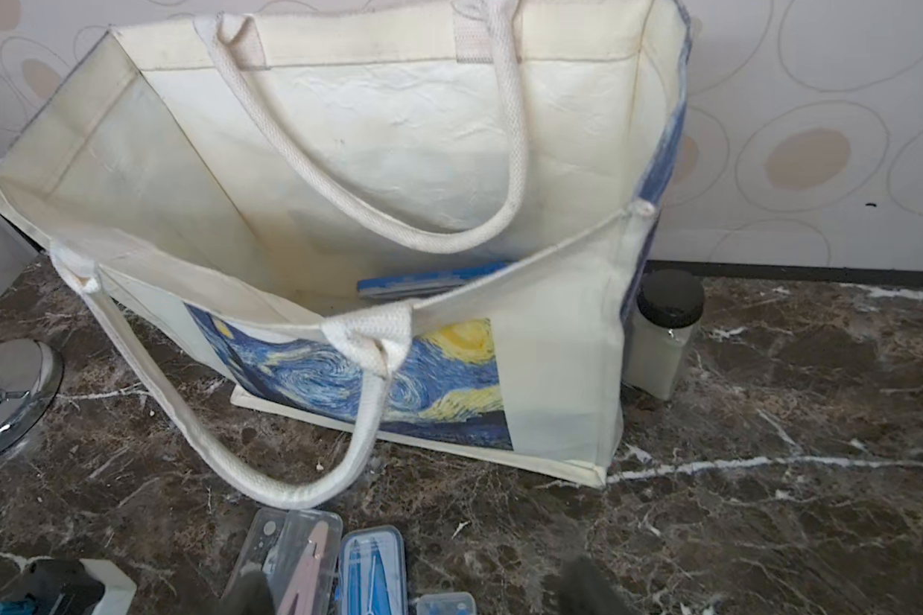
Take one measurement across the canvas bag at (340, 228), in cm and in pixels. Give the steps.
True size ≈ 24.3 cm
Edges: (323, 15), (360, 475)
Size in the image = √((360 − 323)² + (475 − 15)²) = 461 px
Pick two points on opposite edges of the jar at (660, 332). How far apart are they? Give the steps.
True size ≈ 10.1 cm
Edges: (641, 389), (681, 271)
Size in the image = √((681 − 641)² + (389 − 271)²) = 125 px
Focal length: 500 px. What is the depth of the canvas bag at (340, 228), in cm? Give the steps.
Depth = focal length × true size ÷ size in the image = 500 × 24.3 ÷ 461 = 26.4 cm
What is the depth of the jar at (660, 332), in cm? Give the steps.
Depth = focal length × true size ÷ size in the image = 500 × 10.1 ÷ 125 = 40.4 cm
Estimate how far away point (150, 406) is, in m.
0.528
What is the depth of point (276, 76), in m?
0.316
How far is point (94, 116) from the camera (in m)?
0.331
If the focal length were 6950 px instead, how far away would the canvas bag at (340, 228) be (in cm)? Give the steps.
Depth = focal length × true size ÷ size in the image = 6950 × 24.3 ÷ 461 = 366.3 cm
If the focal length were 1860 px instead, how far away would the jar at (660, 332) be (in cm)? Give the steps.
Depth = focal length × true size ÷ size in the image = 1860 × 10.1 ÷ 125 = 150.3 cm
